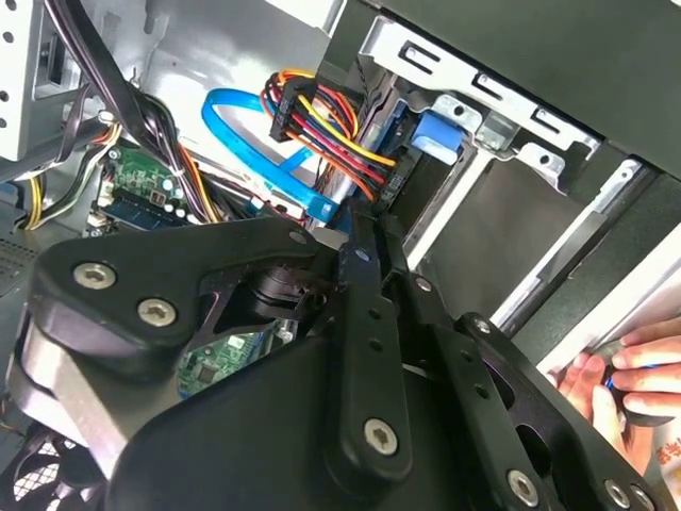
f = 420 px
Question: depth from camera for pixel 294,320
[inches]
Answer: 4.6 in

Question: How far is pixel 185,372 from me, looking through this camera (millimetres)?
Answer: 405 mm

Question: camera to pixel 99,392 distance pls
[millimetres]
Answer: 64 mm

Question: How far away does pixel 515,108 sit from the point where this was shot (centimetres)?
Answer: 13.0 cm

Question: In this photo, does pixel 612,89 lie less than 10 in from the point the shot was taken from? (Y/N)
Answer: Y

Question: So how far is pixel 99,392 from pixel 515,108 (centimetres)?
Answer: 13.1 cm

